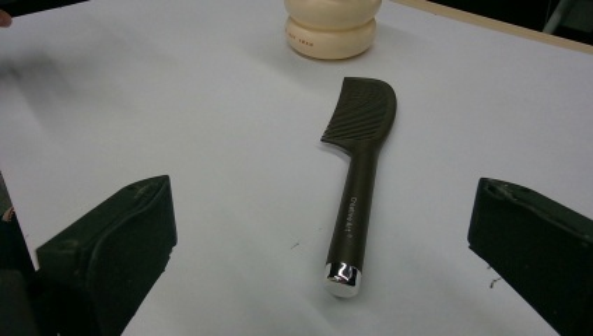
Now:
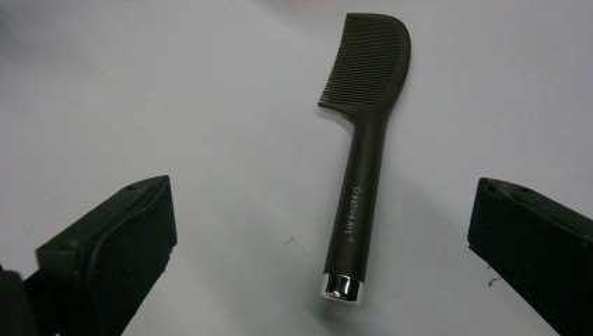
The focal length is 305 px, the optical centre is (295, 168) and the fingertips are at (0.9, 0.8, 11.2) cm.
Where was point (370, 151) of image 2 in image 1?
[365, 172]
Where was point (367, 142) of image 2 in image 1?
[361, 166]
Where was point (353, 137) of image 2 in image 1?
[350, 165]
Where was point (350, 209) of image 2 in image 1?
[348, 213]
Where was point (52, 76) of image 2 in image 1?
[94, 111]
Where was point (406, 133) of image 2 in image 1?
[395, 164]
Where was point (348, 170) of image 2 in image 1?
[346, 187]
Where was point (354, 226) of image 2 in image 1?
[352, 225]
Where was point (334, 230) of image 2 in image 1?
[335, 230]
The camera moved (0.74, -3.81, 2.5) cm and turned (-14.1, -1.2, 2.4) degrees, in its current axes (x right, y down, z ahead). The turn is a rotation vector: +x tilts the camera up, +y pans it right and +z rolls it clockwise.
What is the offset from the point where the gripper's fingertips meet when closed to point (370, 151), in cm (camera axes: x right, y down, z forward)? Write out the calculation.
In image 1: (365, 172)
Lens distortion: small
Without the rotation = (365, 172) rotated by (14.1, 1.2, -2.4) degrees = (372, 92)
Shift in y = 92 - 151 = -59 px
Pixels from centre = 92 - 168 = -76 px
Depth = (focal length * move down - pixels from centre * move ahead) / shift = (305 * (-3.81) - (-76) * 2.5) / (-59) = (-1162.05 - (-190)) / (-59) = -972.05 / (-59) = 16.5 cm
Right of the camera = (x - centre x) * depth / focal length = (370 - 295) * 16.5 / 305 = 4.1 cm
Down from the camera = (y - centre y) * depth / focal length = (151 - 168) * 16.5 / 305 = -0.9 cm
From the fingertips = (right, down, depth) - fingertips = (4.1, -0.9, 16.5) - (0.9, 0.8, 11.2) = (3.2, -1.7, 5.3) cm
Between the fingers? no
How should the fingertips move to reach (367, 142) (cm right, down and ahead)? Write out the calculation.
In image 1: (361, 166)
Lens distortion: small
Without the rotation = (361, 166) rotated by (14.1, 1.2, -2.4) degrees = (368, 86)
Shift in y = 86 - 142 = -56 px
Pixels from centre = 86 - 168 = -82 px
Depth = (focal length * move down - pixels from centre * move ahead) / shift = (305 * (-3.81) - (-82) * 2.5) / (-56) = (-1162.05 - (-205)) / (-56) = -957.05 / (-56) = 17.1 cm
Right of the camera = (x - centre x) * depth / focal length = (367 - 295) * 17.1 / 305 = 4.0 cm
Down from the camera = (y - centre y) * depth / focal length = (142 - 168) * 17.1 / 305 = -1.5 cm
From the fingertips = (right, down, depth) - fingertips = (4.0, -1.5, 17.1) - (0.9, 0.8, 11.2) = (3.1, -2.3, 5.9) cm
Between the fingers? no
